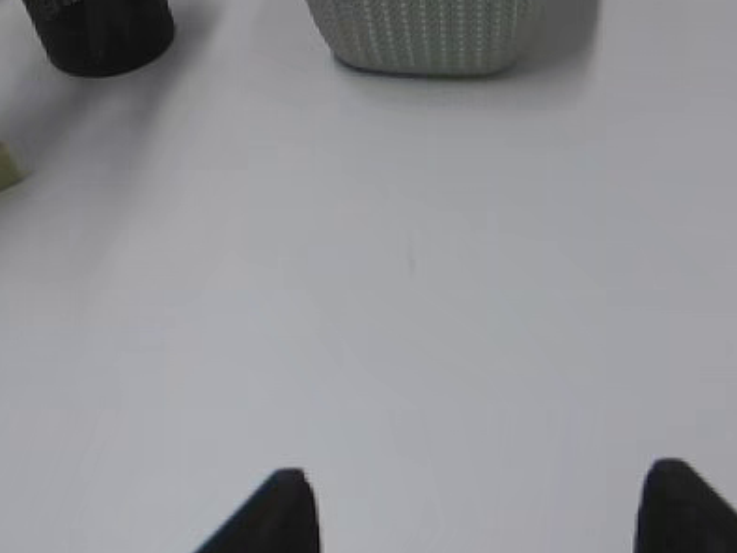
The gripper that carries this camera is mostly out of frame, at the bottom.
The gripper-frame move from the fingertips to the basket at column 463, row 19 is 0.002m to the left, 0.028m up and 0.420m forward.
